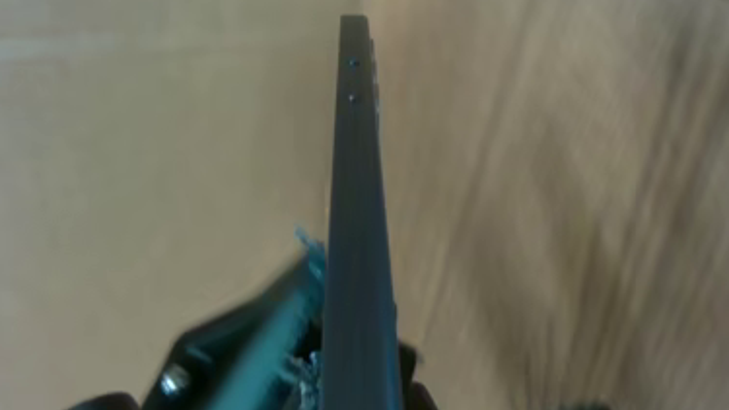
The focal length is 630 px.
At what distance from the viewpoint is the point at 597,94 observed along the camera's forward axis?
326mm

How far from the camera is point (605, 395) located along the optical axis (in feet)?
1.229

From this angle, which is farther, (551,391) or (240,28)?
(240,28)

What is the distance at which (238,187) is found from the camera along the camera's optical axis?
54.1cm

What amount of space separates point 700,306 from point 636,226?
4.9 cm

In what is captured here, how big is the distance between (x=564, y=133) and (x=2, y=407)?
0.510 meters

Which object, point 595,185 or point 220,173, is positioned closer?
point 595,185

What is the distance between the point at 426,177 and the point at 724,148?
0.730 feet

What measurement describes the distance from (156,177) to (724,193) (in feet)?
1.271

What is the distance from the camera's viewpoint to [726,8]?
0.861 ft

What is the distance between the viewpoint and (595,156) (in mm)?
337

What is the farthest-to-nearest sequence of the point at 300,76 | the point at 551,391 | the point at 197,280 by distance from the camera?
the point at 197,280 > the point at 300,76 > the point at 551,391

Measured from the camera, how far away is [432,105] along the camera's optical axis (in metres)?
0.443

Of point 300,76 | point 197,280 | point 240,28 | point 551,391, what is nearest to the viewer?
point 551,391

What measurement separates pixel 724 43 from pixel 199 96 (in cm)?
34.4

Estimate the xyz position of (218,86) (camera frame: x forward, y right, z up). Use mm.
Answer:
(473, -109, 89)

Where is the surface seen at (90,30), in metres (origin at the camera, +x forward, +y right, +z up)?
(0.399, -0.173, 0.111)

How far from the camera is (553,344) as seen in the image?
0.400 m

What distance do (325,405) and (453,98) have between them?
0.368 metres

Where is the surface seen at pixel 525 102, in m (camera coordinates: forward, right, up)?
(0.369, 0.096, 0.061)

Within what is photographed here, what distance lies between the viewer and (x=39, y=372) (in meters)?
0.546

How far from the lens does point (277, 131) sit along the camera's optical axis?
1.727 feet

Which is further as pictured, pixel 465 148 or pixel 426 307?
pixel 426 307
